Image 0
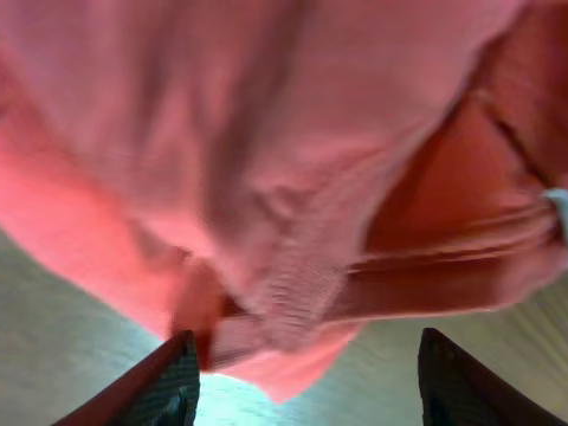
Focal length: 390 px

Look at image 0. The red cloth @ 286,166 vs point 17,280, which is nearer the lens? The red cloth @ 286,166
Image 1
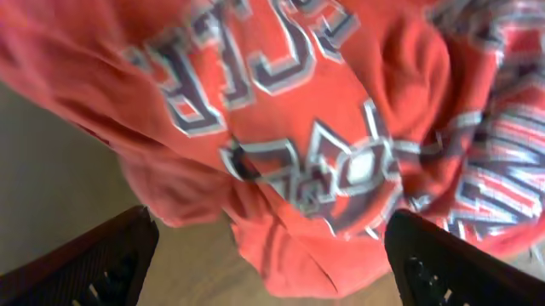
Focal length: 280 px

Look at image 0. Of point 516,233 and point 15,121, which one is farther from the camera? Point 516,233
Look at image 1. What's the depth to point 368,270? Approximately 176mm
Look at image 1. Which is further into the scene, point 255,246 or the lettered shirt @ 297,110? Point 255,246
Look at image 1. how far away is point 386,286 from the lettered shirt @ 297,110 Approximately 155mm
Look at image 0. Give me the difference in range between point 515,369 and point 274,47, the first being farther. Approximately 166mm
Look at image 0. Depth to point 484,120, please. Approximately 127mm
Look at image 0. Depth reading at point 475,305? Approximately 129mm
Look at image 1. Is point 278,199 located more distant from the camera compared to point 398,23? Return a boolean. True
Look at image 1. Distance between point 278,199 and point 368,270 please Approximately 77mm
